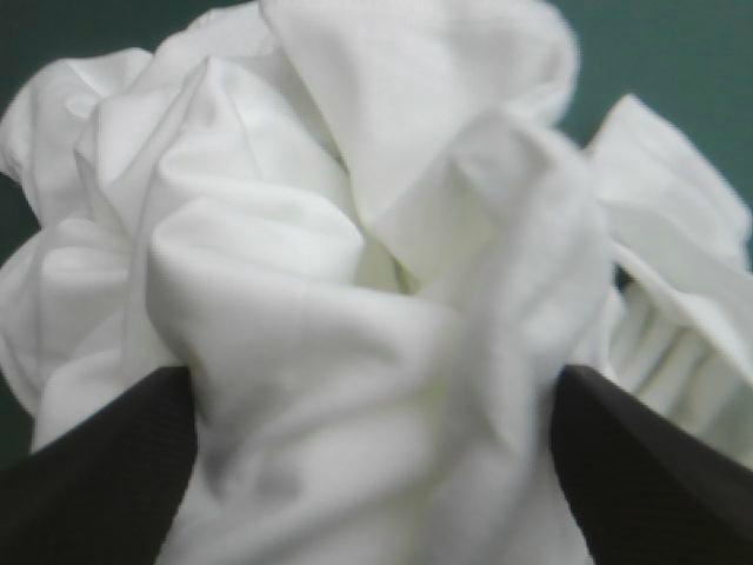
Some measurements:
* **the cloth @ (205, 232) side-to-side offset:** Left: 0.03 meters
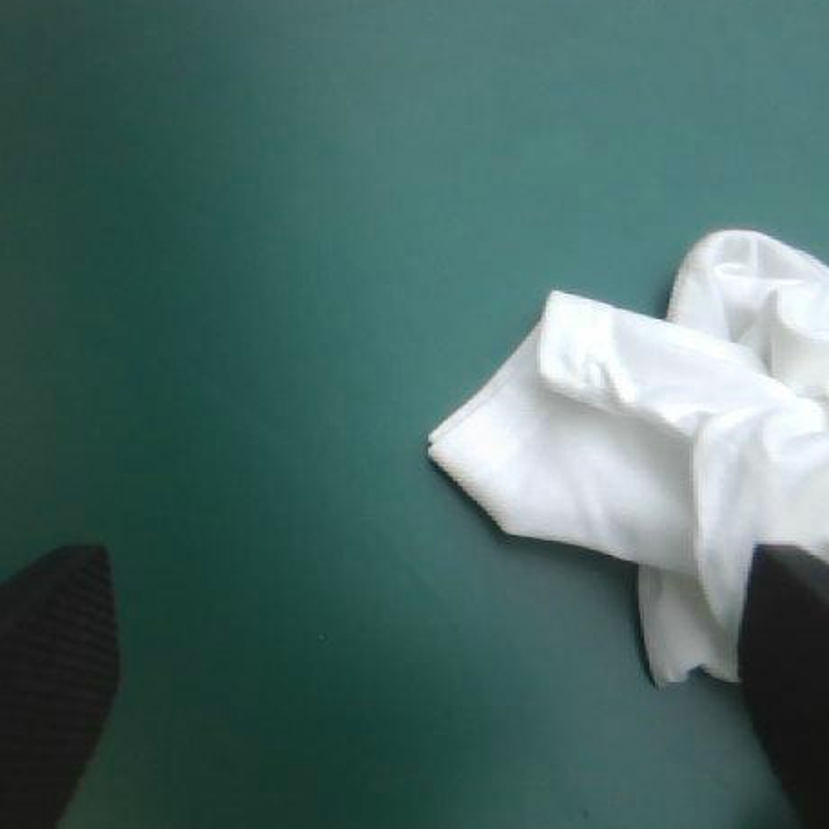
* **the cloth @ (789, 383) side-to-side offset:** Right: 0.13 meters
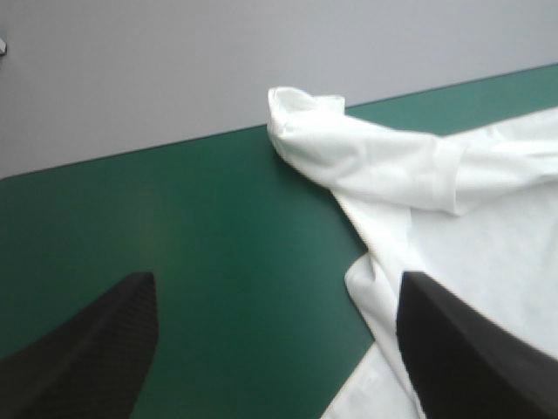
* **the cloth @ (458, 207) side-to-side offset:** Right: 0.18 meters
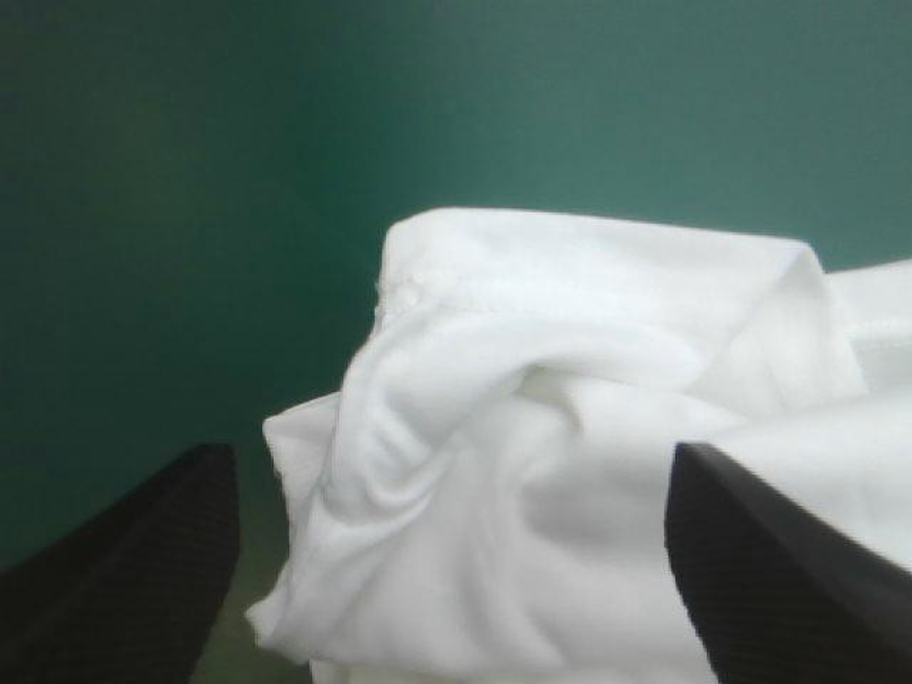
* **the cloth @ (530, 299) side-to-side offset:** Right: 0.02 meters
